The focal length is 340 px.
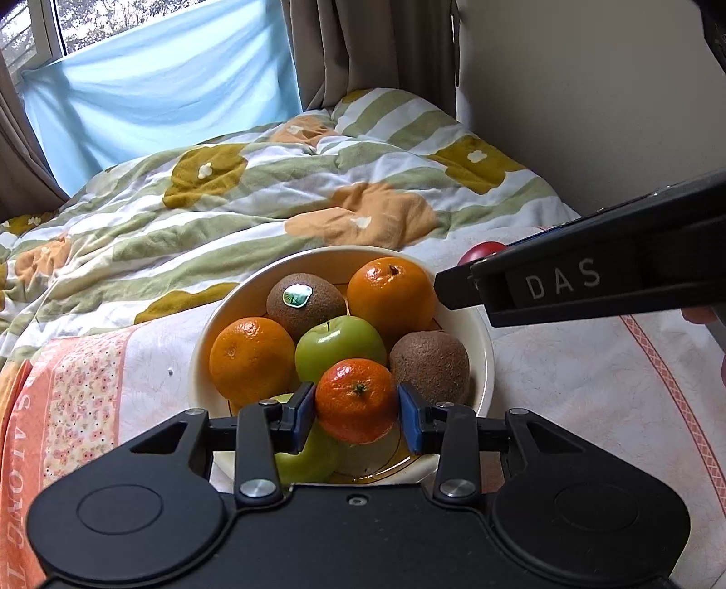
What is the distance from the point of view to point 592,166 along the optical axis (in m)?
0.67

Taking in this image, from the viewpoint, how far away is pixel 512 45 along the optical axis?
0.71 metres

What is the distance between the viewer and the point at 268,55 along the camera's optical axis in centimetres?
100.6

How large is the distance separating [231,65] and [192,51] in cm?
18.0

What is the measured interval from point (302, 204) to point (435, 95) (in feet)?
2.90

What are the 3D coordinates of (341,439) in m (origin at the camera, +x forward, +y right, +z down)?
(0.136, -0.007, 0.053)

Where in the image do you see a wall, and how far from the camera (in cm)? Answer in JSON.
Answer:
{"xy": [590, 113], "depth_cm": 59.3}

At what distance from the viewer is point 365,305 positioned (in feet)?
0.72

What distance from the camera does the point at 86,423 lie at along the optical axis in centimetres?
21.7

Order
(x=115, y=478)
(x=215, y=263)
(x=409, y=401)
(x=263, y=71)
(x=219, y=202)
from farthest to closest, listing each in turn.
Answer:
1. (x=263, y=71)
2. (x=219, y=202)
3. (x=215, y=263)
4. (x=409, y=401)
5. (x=115, y=478)

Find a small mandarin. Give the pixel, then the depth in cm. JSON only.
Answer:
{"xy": [357, 399], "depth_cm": 13.1}

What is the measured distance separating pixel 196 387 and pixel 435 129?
91.4 cm

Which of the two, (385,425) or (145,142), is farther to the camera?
(145,142)

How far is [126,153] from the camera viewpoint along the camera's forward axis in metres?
1.06

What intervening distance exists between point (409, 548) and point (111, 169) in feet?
4.40

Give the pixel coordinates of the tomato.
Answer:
(481, 252)

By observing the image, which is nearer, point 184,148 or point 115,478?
point 115,478

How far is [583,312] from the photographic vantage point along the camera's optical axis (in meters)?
0.06

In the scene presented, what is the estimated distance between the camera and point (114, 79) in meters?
0.82

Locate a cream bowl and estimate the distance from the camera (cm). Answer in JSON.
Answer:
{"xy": [486, 349], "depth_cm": 20.3}

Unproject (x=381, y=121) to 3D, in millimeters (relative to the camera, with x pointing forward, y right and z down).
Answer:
(888, 72, -574)
